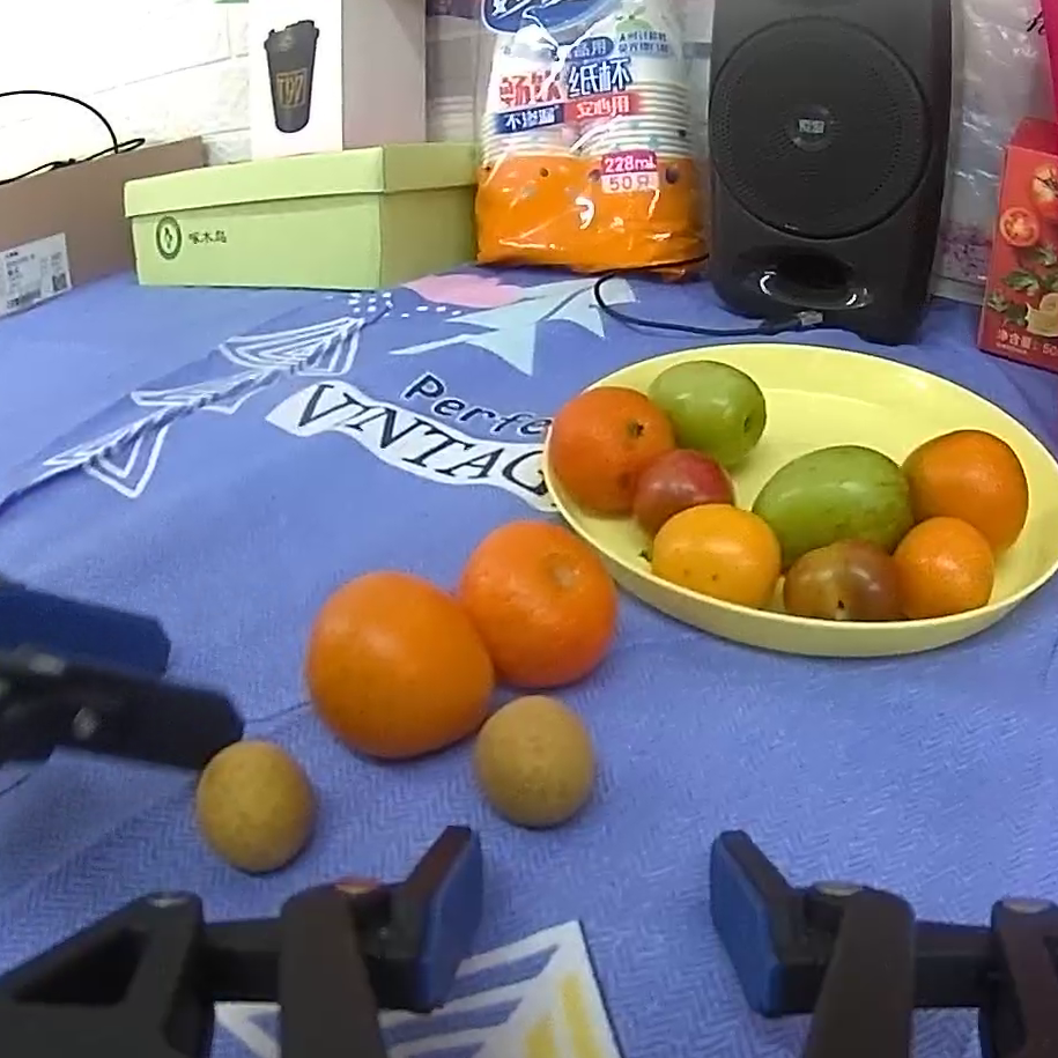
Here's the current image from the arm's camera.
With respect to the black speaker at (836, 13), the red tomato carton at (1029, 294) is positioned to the right in the frame.
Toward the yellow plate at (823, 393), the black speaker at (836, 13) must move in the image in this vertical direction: down.
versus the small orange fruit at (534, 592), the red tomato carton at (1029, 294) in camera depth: farther
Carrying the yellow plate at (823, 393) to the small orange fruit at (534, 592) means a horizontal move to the left in the frame.
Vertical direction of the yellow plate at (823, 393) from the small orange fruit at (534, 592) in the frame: up
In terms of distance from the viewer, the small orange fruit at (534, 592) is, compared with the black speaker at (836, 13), closer.
